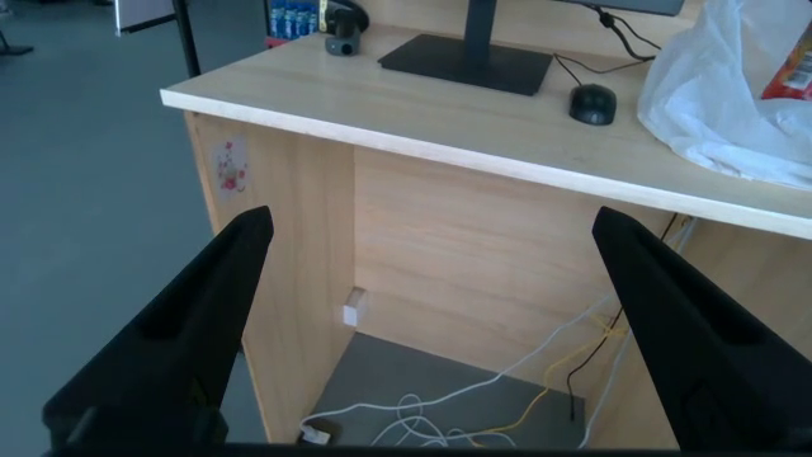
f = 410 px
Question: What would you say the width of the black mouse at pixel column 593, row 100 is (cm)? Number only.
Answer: 4.9

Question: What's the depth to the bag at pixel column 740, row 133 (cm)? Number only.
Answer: 39.3

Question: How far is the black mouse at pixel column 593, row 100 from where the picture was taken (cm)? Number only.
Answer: 47.3

